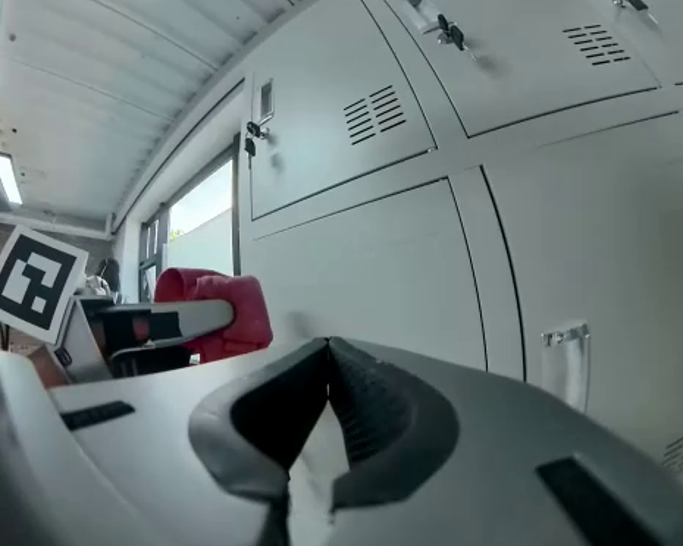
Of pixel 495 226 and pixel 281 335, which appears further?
pixel 281 335

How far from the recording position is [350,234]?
0.227 meters

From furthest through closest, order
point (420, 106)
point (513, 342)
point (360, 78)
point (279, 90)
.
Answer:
point (279, 90)
point (360, 78)
point (420, 106)
point (513, 342)

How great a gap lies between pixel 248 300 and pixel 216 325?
1.59 inches

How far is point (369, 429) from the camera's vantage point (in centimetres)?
8.4

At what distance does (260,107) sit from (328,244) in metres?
0.293

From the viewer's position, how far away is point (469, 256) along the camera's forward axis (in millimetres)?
175

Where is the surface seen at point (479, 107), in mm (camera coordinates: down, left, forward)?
(-152, -138, 158)

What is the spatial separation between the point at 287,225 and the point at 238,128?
66.35 inches

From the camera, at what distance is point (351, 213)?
226 mm

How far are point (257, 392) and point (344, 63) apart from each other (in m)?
0.367

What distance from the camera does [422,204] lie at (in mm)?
192

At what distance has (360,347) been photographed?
10.3 centimetres

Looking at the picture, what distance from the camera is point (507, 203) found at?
0.157 metres

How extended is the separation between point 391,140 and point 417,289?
6.07 inches

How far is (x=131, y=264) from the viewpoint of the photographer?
245.6cm

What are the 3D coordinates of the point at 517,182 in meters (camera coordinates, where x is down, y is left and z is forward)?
(-0.070, -0.151, 0.151)

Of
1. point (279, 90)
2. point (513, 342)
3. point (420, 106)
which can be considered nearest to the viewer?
point (513, 342)

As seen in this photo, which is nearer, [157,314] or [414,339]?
[157,314]

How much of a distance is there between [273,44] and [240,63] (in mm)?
1120

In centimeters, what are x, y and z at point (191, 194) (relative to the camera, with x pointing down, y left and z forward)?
(-76.2, 154.0, 188.2)

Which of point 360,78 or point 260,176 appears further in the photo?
point 260,176

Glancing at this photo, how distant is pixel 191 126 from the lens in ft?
4.304
